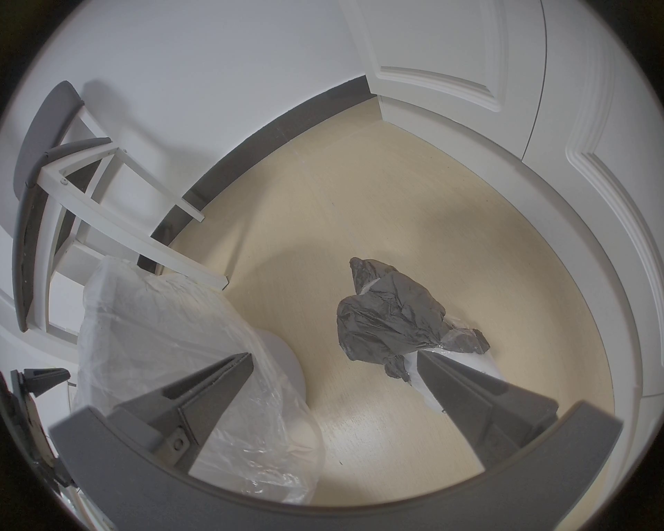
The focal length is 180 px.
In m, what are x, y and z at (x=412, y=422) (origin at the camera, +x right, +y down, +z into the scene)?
(0.097, 0.187, 0.161)

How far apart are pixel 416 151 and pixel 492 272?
0.962 feet

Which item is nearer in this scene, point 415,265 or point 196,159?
point 415,265

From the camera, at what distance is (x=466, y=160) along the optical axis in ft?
0.834

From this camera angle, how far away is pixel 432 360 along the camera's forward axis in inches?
2.95

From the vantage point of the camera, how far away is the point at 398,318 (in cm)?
13.1

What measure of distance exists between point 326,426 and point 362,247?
0.270 metres

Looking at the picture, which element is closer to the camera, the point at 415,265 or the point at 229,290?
the point at 415,265

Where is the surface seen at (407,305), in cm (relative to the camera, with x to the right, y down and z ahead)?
(6.0, 3.1, 13.3)

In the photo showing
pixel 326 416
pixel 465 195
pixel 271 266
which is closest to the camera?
pixel 326 416

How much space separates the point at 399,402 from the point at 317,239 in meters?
0.281

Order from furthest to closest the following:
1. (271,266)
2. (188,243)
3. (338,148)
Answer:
(188,243)
(338,148)
(271,266)

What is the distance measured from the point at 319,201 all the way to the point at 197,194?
0.547 m

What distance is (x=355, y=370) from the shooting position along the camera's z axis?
214 mm

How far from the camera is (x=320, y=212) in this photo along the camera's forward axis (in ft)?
1.141

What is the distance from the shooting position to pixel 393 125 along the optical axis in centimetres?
39.4

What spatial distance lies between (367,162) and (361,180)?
62 mm

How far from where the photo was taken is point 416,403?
17.0 centimetres

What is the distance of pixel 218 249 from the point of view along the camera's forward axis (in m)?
0.441

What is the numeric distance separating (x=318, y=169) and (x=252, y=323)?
37.9cm

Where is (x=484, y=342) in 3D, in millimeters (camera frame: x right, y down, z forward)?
(156, 77, 140)

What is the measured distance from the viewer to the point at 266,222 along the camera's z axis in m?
0.402

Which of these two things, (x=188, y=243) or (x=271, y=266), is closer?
(x=271, y=266)
